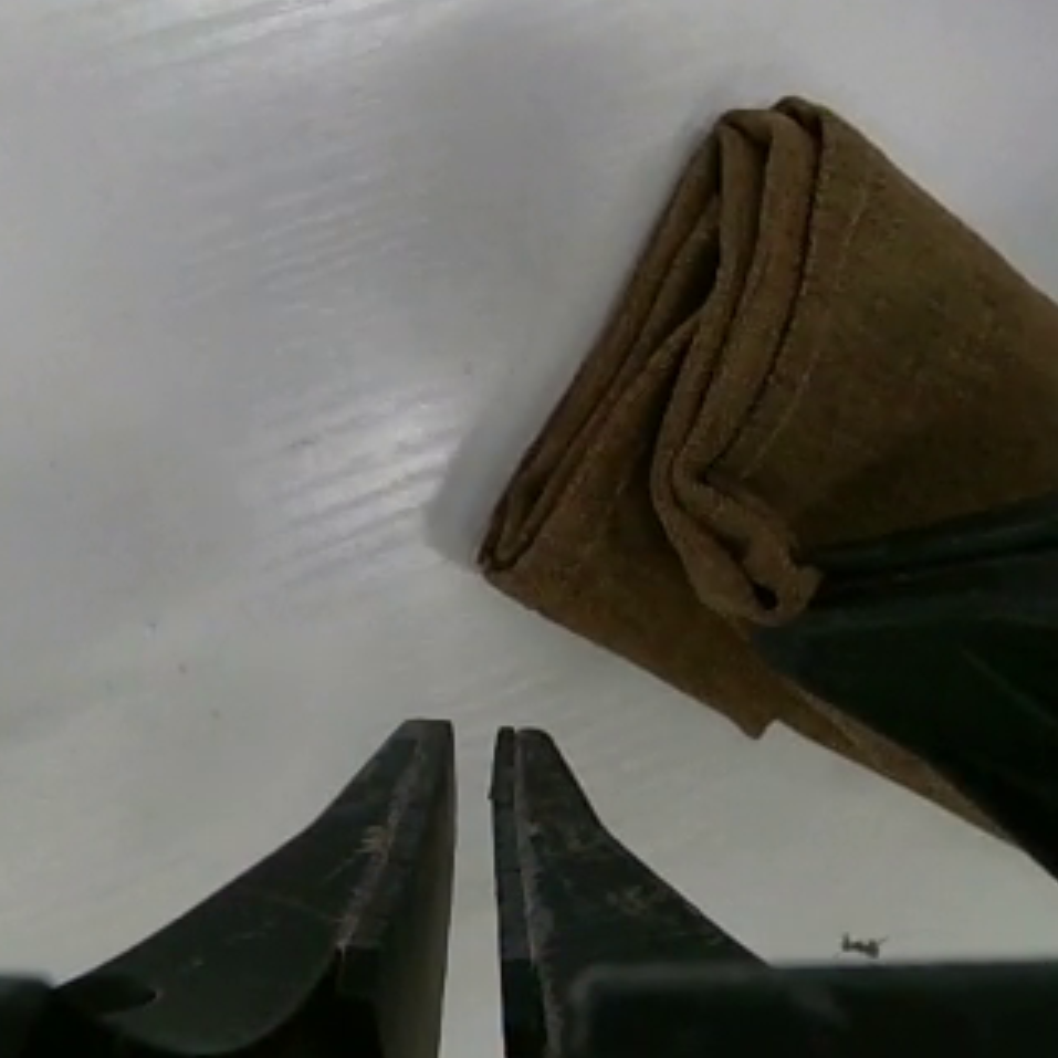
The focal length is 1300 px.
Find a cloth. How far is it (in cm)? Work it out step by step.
Pixel: (820, 369)
Edges: (693, 693), (983, 245)
Apparent size = sqrt((983 - 693)^2 + (693 - 245)^2) = 534 px
Real size ≈ 8.8 cm
Depth = focal length * real size / apparent size = 1300 * 8.8 / 534 = 21.4 cm
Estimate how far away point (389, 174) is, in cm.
18.3
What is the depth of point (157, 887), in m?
0.202
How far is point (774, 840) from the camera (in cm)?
25.3
